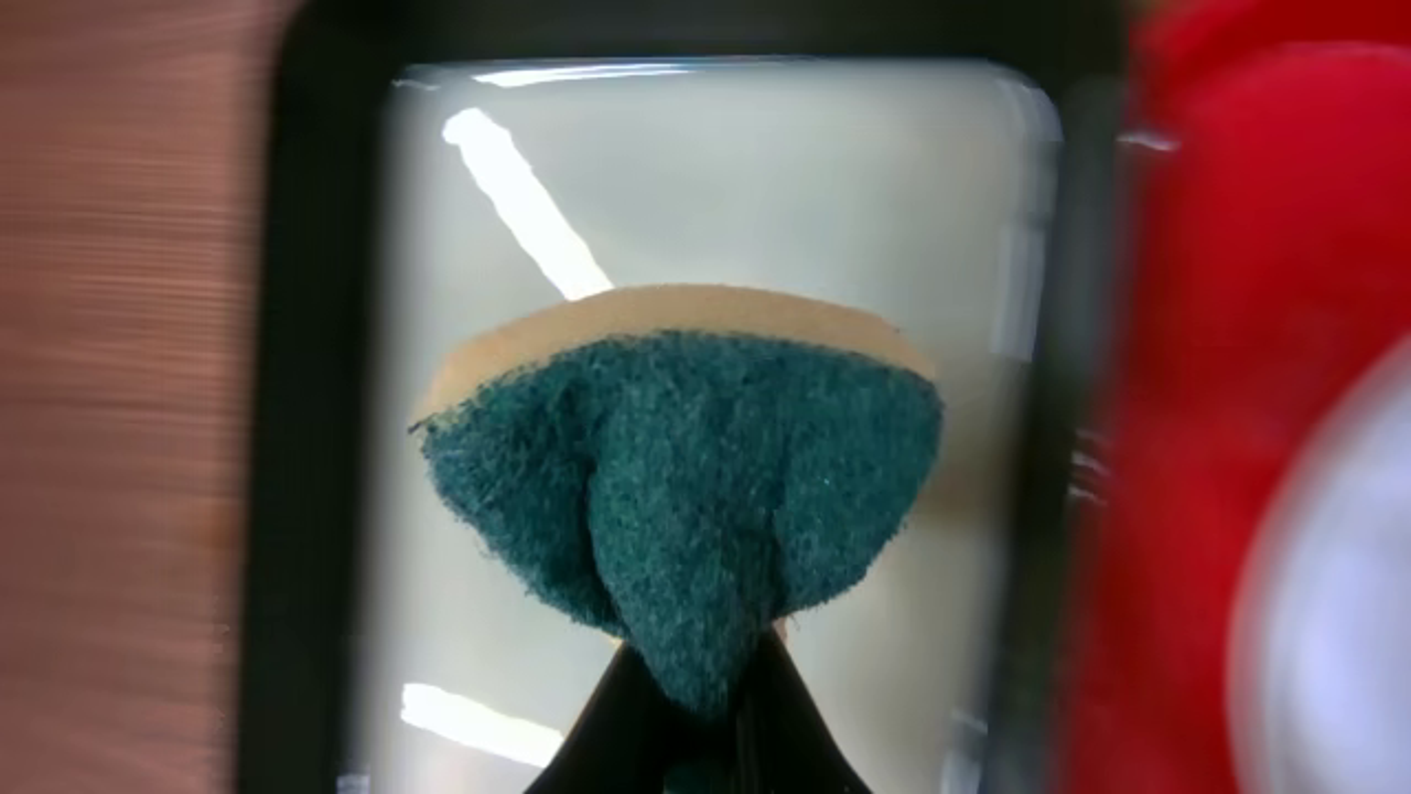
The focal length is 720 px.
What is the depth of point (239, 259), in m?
0.225
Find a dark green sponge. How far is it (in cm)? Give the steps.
Position in the image: (684, 470)
Endpoints: (543, 597), (797, 343)
Apparent span = √((797 − 543)² + (597 − 343)²) = 359 px
Actual span ≈ 4.1 cm
Distance from the camera = focal length × actual span / apparent span = 720 × 4.1 / 359 = 8.2 cm
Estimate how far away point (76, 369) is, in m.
0.245
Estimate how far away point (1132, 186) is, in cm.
15.5
